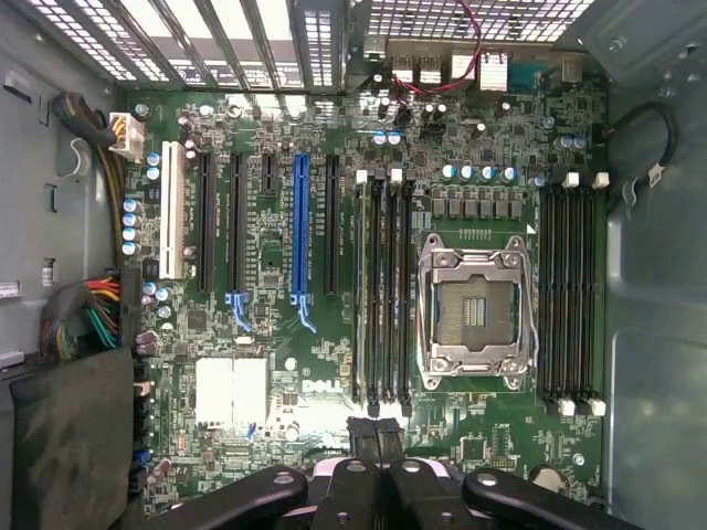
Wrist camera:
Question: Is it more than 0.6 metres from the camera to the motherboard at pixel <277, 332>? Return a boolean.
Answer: false

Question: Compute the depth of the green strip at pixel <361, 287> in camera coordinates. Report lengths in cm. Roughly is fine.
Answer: roughly 29 centimetres

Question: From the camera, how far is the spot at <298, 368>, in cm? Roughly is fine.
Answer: roughly 29 centimetres

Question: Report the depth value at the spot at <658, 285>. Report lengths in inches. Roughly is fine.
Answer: roughly 10 inches

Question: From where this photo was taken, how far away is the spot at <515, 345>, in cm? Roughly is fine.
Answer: roughly 29 centimetres

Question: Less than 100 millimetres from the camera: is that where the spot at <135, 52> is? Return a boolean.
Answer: false

